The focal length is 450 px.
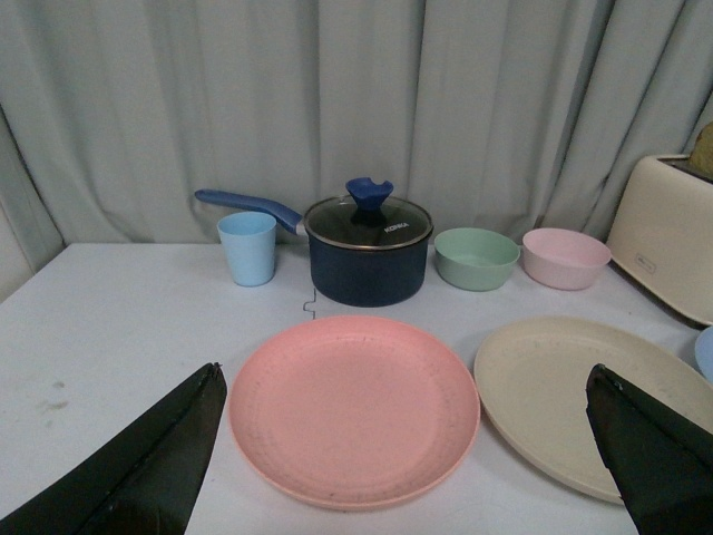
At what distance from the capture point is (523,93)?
58.4 centimetres

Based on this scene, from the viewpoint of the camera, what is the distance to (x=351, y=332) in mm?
510

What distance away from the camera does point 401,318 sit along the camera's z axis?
1.842ft

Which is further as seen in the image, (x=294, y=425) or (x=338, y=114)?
(x=338, y=114)

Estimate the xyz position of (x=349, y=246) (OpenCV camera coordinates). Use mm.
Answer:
(-8, -32, 528)

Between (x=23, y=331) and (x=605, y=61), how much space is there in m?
0.791

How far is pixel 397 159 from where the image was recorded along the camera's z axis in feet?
2.069

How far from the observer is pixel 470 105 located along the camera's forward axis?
1.891 ft

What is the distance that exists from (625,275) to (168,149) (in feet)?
2.237

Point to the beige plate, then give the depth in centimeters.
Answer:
[557, 396], 43.7 centimeters

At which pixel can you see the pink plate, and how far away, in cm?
(355,406), 43.2 cm

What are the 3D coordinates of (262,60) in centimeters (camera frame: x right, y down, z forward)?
(-11.6, -26.3, 54.6)

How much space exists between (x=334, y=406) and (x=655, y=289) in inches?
18.25

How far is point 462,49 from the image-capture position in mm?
537

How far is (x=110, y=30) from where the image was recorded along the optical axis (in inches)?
20.24

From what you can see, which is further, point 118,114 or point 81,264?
point 81,264

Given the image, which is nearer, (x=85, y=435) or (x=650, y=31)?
(x=85, y=435)

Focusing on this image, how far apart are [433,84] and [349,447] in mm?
438

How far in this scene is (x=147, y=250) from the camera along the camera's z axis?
711 millimetres
